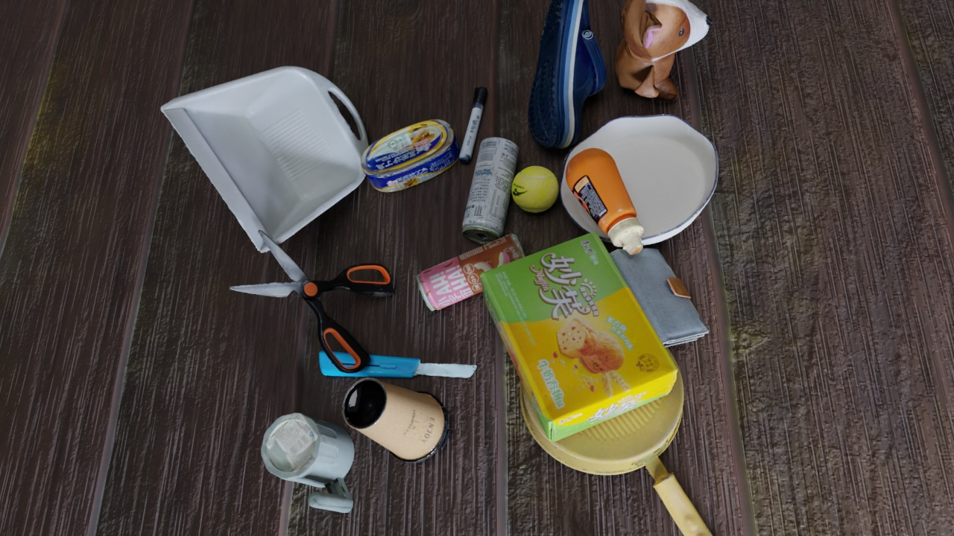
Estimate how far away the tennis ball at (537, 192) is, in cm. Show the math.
Opposite edges: (510, 189), (559, 189)
True span parallel to the image plane ~ 6.7 cm
Apparent span = 559 - 510 = 49 px
Focal length ~ 680 px
Depth = focal length * true span / apparent span = 680 * 6.7 / 49 = 93.0 cm
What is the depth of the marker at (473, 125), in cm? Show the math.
Opposite edges: (482, 86), (464, 164)
True span parallel to the image plane ~ 12.1 cm
Apparent span = sqrt((482 - 464)**2 + (164 - 86)**2) = 80 px
Depth = focal length * true span / apparent span = 680 * 12.1 / 80 = 102.8 cm
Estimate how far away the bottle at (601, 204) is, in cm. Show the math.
Opposite edges: (580, 151), (632, 255)
True span parallel to the image plane ~ 14.5 cm
Apparent span = sqrt((632 - 580)**2 + (255 - 151)**2) = 116 px
Depth = focal length * true span / apparent span = 680 * 14.5 / 116 = 85.0 cm
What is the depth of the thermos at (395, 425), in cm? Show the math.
Opposite edges: (352, 385), (443, 444)
True span parallel to the image plane ~ 13.3 cm
Apparent span = sqrt((443 - 352)**2 + (444 - 385)**2) = 108 px
Depth = focal length * true span / apparent span = 680 * 13.3 / 108 = 83.7 cm
